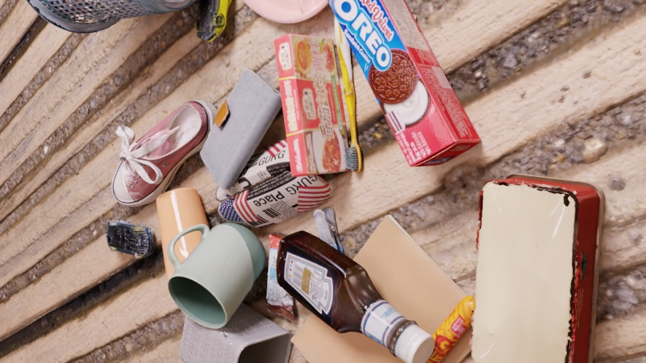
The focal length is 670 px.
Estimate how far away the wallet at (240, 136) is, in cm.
81.7
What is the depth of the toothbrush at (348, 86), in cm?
73.8
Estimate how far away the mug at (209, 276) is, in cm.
80.8
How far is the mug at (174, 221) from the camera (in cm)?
90.2
